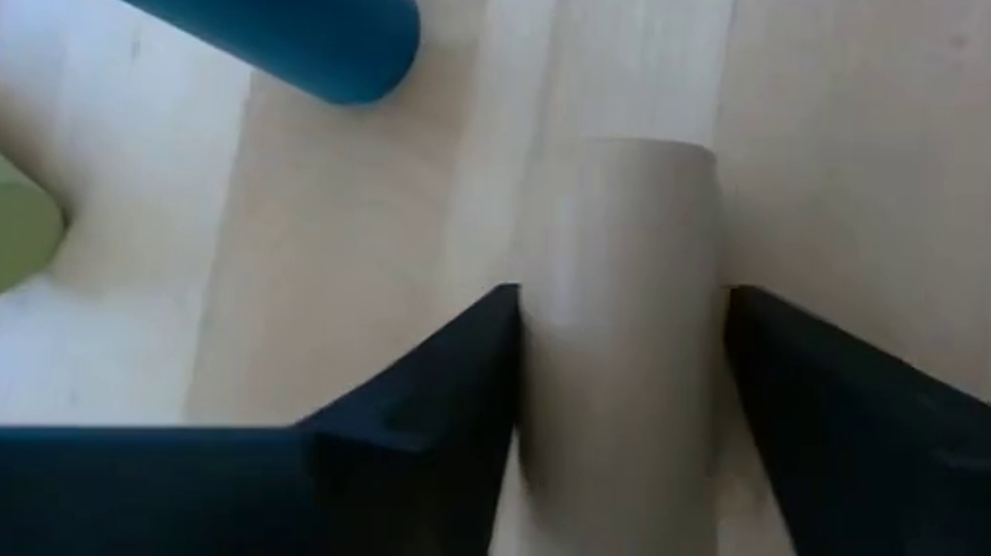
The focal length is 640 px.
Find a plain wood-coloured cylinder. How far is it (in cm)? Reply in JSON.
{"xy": [622, 278], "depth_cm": 8.8}
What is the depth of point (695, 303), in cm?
9.2
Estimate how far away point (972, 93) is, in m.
0.102
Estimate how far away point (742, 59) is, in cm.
10.9
